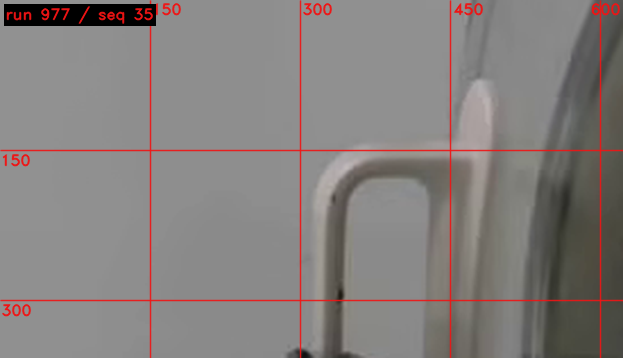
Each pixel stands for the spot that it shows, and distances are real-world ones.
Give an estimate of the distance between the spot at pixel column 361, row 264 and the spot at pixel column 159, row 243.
roughly 15.2 centimetres
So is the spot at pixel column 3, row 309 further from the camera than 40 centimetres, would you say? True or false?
true
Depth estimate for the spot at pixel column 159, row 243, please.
roughly 55.6 centimetres
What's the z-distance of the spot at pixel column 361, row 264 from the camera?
roughly 56.2 centimetres
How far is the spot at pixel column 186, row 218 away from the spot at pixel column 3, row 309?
roughly 16.0 centimetres
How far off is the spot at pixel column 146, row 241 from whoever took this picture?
roughly 55.5 centimetres
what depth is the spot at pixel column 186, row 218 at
roughly 55.4 centimetres
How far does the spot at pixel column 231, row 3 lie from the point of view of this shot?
roughly 54.0 centimetres
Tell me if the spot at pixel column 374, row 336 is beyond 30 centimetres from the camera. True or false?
true
